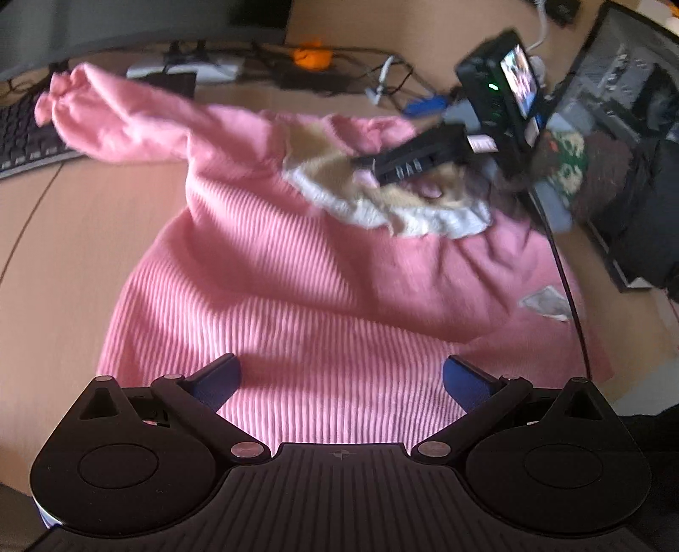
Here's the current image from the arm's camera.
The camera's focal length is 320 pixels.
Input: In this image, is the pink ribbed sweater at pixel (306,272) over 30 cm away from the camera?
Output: no
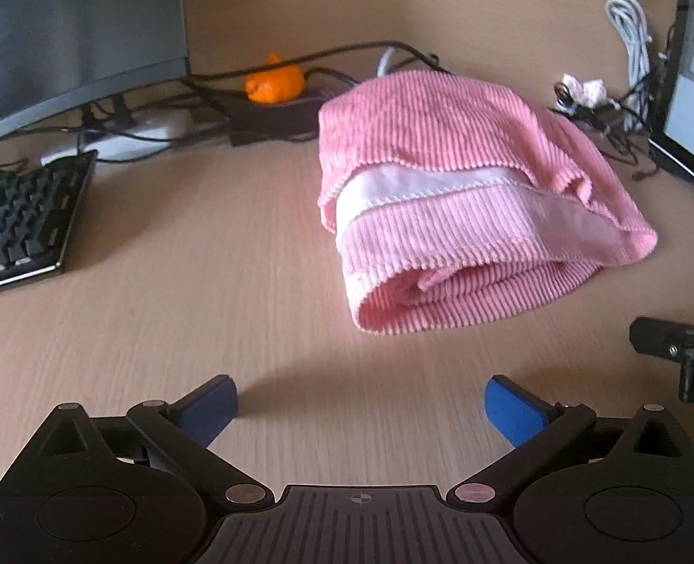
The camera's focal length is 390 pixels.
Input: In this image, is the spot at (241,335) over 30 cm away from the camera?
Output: no
